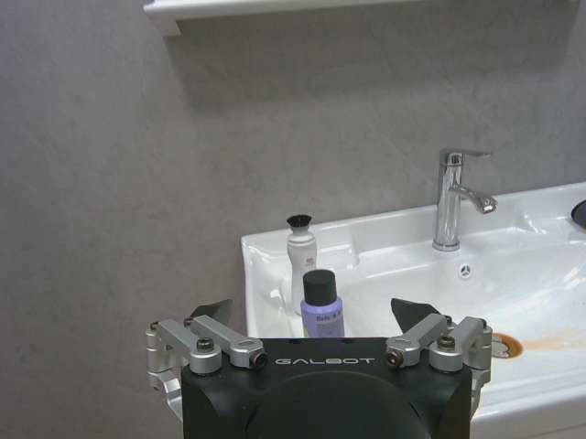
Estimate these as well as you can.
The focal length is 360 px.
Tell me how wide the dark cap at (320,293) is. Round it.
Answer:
3 cm
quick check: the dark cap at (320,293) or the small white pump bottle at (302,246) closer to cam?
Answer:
the dark cap
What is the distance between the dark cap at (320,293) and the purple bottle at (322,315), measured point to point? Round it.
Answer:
2 cm
